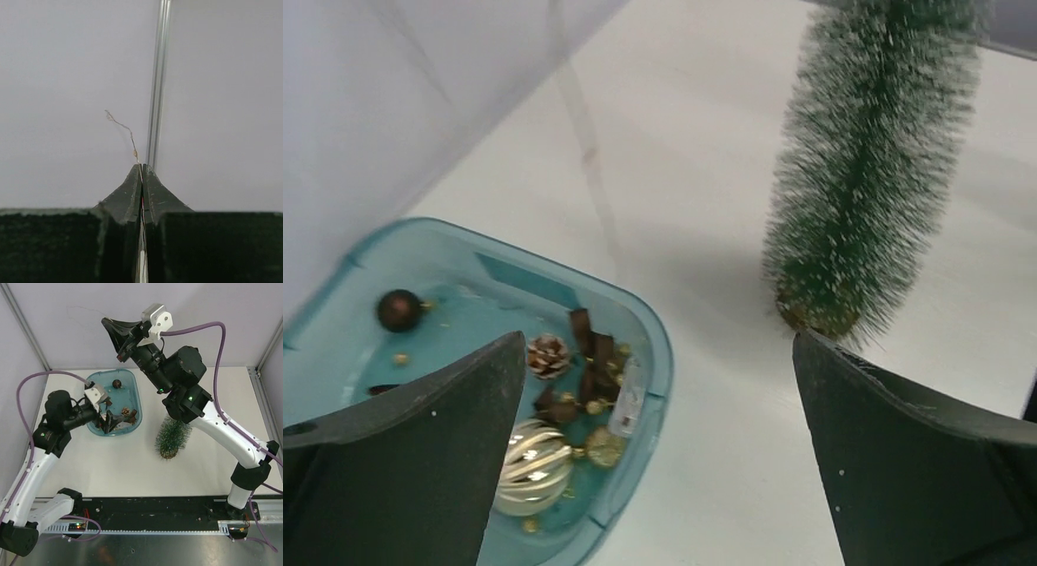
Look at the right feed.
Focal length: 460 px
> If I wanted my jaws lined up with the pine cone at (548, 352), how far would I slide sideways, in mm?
110mm left
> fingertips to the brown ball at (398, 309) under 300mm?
No
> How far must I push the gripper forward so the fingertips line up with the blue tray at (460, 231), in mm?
260mm
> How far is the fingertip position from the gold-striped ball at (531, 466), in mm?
276mm
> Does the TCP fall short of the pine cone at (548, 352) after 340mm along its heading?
No
